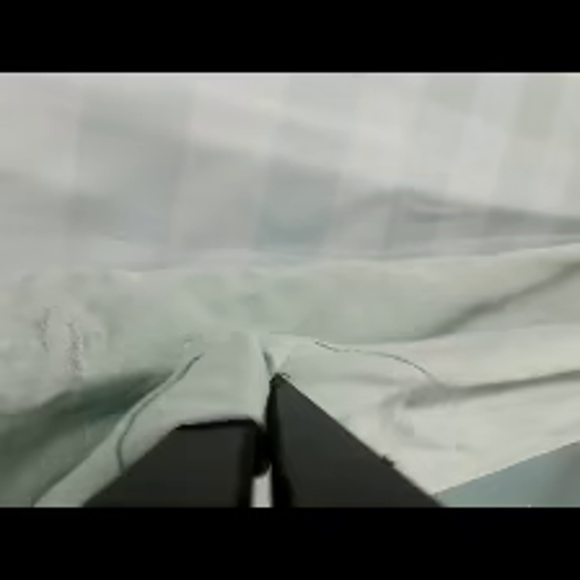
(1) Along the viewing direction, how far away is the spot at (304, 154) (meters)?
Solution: 0.263 m
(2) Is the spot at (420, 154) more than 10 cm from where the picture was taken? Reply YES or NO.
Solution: YES
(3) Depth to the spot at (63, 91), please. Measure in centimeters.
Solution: 19.9 cm
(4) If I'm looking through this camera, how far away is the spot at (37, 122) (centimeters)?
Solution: 19.8 cm
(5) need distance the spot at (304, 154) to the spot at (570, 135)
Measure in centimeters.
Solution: 20.8 cm
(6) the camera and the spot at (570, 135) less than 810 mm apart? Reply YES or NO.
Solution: YES
